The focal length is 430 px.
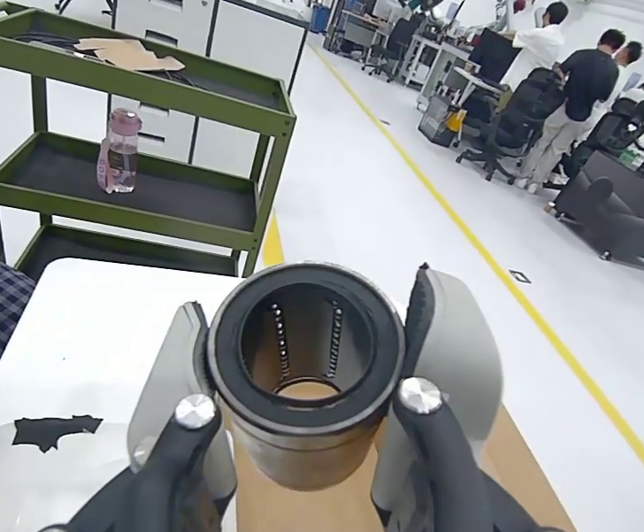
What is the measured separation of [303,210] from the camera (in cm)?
223.6

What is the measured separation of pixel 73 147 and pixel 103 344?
3.089ft

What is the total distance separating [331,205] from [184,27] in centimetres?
107.1

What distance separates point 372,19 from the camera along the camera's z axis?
217.84 inches

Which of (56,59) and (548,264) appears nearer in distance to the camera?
(56,59)

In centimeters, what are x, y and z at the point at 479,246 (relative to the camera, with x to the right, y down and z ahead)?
(91.8, -11.5, 247.2)

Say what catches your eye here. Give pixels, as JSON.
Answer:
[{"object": "bearing", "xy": [302, 453]}]

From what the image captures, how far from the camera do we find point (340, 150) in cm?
313.9

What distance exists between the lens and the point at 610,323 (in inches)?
84.49

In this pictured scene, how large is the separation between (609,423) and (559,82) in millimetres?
2757

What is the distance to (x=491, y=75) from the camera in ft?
13.232

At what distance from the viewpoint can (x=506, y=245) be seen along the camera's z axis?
2.579m

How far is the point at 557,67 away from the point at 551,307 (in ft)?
7.323

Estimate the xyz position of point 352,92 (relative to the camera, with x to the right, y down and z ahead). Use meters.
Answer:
(0.314, -1.866, 4.674)

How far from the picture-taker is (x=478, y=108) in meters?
3.999

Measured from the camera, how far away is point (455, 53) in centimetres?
441.3

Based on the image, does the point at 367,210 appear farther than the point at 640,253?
No

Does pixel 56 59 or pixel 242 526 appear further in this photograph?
pixel 56 59
